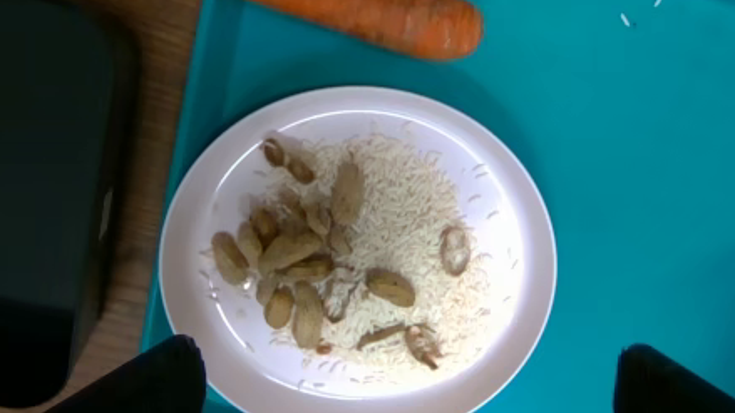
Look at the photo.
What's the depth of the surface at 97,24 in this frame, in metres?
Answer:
I'd say 0.233 m.
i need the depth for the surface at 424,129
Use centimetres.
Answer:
The depth is 24.8 cm.
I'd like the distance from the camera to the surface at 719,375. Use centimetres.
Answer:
Roughly 30.1 cm from the viewpoint.
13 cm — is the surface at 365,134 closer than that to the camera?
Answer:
no
